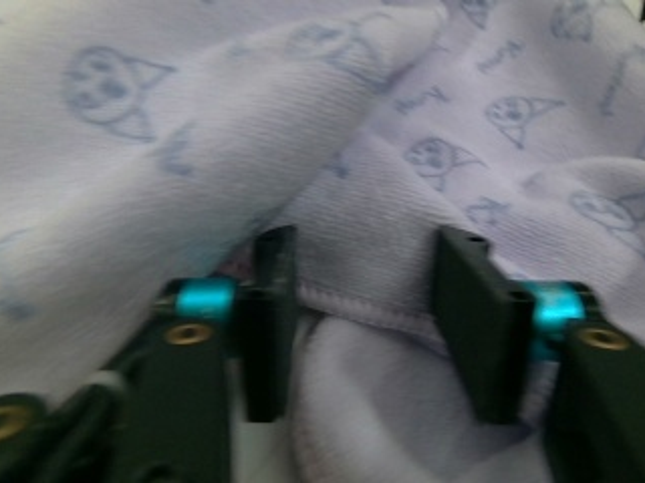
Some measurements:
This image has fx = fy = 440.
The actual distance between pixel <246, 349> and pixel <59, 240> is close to 4.0 cm.
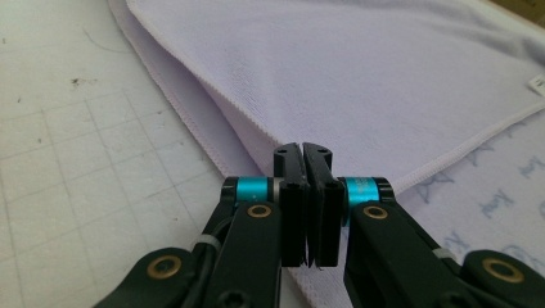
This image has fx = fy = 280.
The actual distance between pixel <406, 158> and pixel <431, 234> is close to 4.8 cm.
